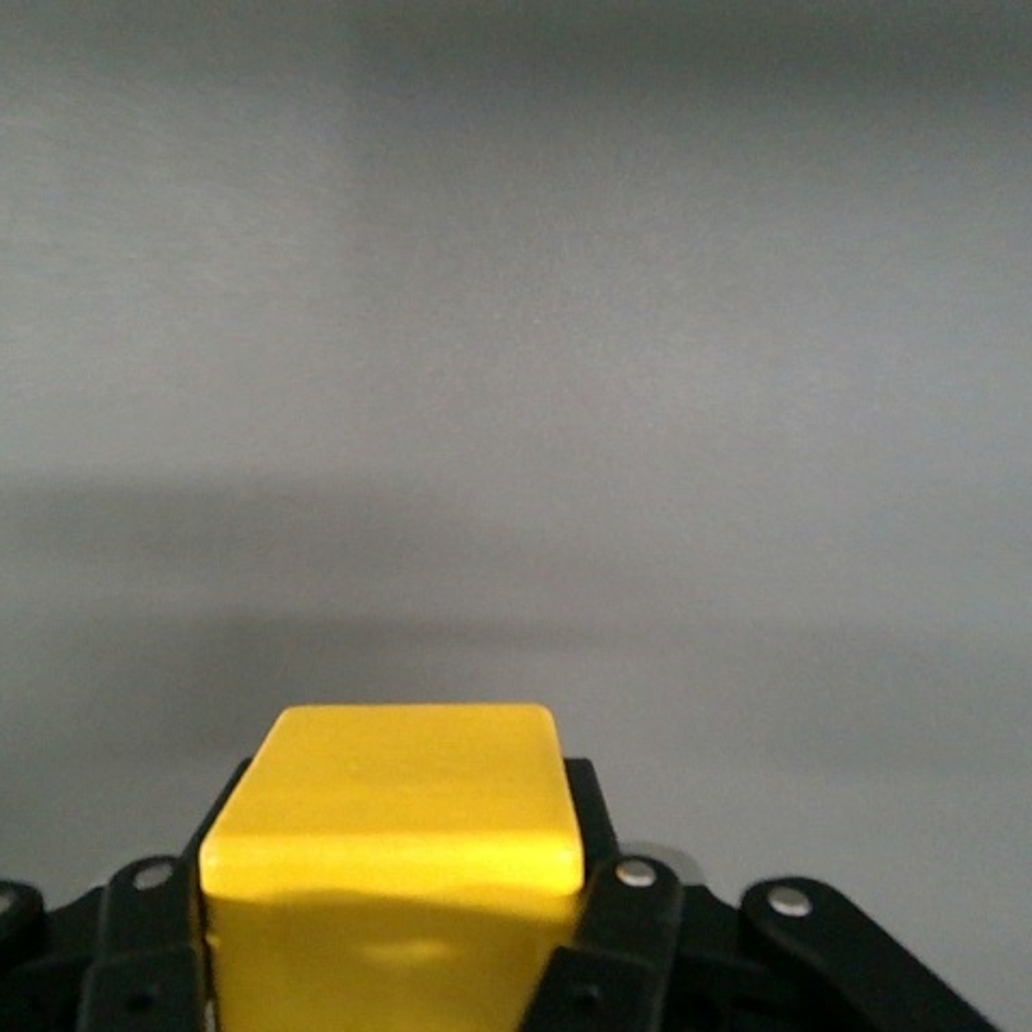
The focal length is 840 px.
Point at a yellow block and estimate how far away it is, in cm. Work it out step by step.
Position in the image: (392, 850)
Opposite edges: (201, 868), (581, 868)
Size in the image = 581 − 201 = 380 px
Physical size ≈ 4.8 cm
Depth = focal length × physical size ÷ size in the image = 840 × 4.8 ÷ 380 = 10.6 cm
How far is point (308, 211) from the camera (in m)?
0.295
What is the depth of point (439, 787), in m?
0.119
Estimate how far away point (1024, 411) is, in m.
0.309
